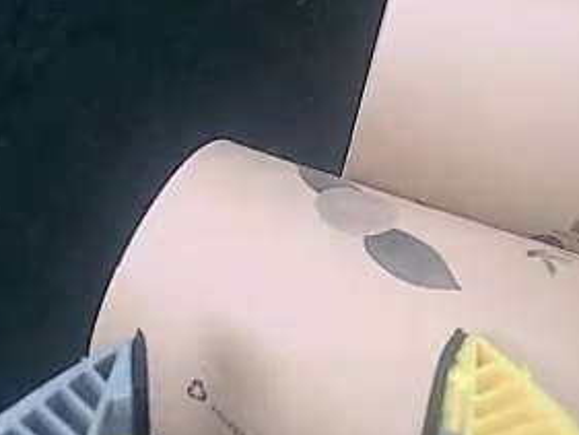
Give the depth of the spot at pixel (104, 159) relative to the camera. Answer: 20.2 cm
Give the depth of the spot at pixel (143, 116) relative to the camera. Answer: 20.5 cm
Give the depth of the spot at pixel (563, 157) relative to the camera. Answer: 16.1 cm
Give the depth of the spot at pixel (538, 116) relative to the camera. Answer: 16.1 cm
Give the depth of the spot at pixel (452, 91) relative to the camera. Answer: 16.3 cm
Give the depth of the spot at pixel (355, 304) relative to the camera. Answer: 13.7 cm
